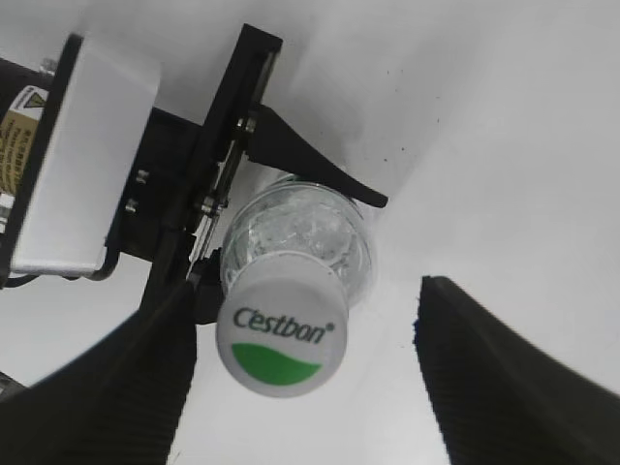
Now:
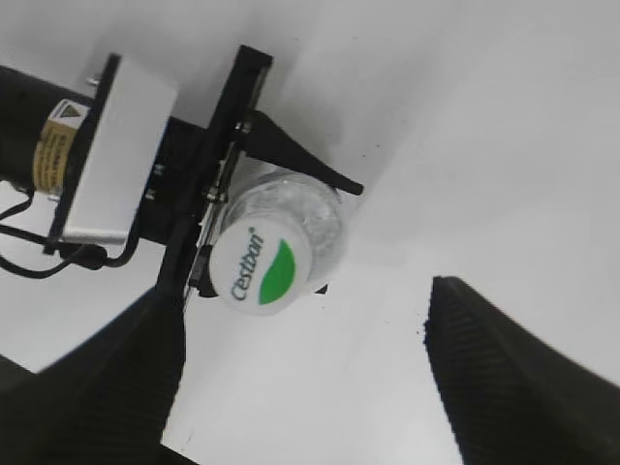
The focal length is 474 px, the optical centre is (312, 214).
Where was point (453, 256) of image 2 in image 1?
[482, 274]
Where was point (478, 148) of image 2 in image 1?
[516, 152]
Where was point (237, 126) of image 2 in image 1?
[239, 123]
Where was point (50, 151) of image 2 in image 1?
[12, 149]
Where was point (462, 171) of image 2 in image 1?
[497, 179]
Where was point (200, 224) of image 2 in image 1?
[193, 234]
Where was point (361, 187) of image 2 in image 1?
[385, 199]
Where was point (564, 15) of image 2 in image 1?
out of view
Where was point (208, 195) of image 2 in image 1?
[203, 206]
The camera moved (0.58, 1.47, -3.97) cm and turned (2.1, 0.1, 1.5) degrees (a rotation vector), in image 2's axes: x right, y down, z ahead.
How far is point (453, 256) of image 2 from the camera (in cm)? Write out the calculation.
Same point in image 1: (482, 274)
Lens distortion: small
Without the rotation = (482, 274) rotated by (-2.1, -0.1, -1.5) degrees = (484, 287)
Disparity in x = 484 − 453 = 31 px
Pixels from centre = 484 − 312 = 172 px
Depth = (focal length × move right − pixels from centre × move ahead) / disparity = (474 × 0.58 − 172 × (-3.97)) / 31 = (274.92 − (-682.84)) / 31 = 957.76 / 31 = 30.9 cm
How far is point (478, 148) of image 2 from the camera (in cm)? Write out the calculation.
Same point in image 1: (516, 152)
Lens distortion: small
Without the rotation = (516, 152) rotated by (-2.1, -0.1, -1.5) degrees = (513, 164)
Disparity in x = 513 − 478 = 35 px
Pixels from centre = 513 − 312 = 201 px
Depth = (focal length × move right − pixels from centre × move ahead) / disparity = (474 × 0.58 − 201 × (-3.97)) / 35 = (274.92 − (-797.97)) / 35 = 1072.89 / 35 = 30.7 cm
